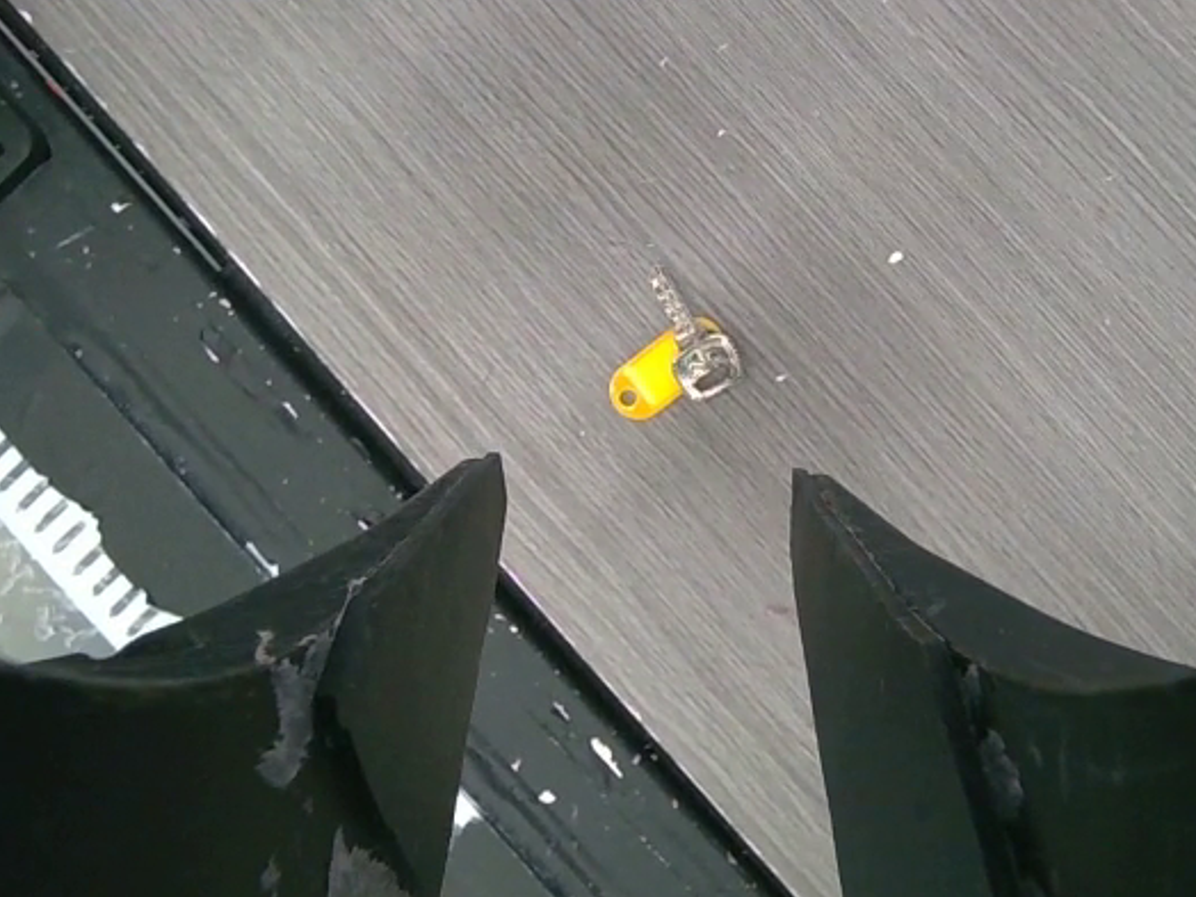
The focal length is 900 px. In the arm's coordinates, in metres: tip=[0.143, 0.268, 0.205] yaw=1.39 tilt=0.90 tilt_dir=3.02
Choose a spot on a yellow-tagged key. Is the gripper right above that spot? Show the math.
Yellow-tagged key: pixel (665, 364)
Where the gripper would land: (689, 443)
Offset right in the picture: about -0.009 m
Offset up in the picture: about 0.030 m
Picture right, in the arm's axes = (cos(yaw), sin(yaw)) = (cos(1.39), sin(1.39)) = (0.180, 0.984)
Picture up, in the arm's axes = (-sin(yaw), cos(yaw)) = (-0.984, 0.180)
Move = offset right * picture right + offset up * picture up = -0.009 * (0.180, 0.984) + 0.030 * (-0.984, 0.180) = (-0.031, -0.003) m
Goal = tip + move = (0.143, 0.268) + (-0.031, -0.003) = (0.112, 0.265) m
Distance to move = sqrt((-0.031)^2 + (-0.003)^2) = 0.031 m
Lined up (within 0.02 m)? 0.031 >= 0.02, so no
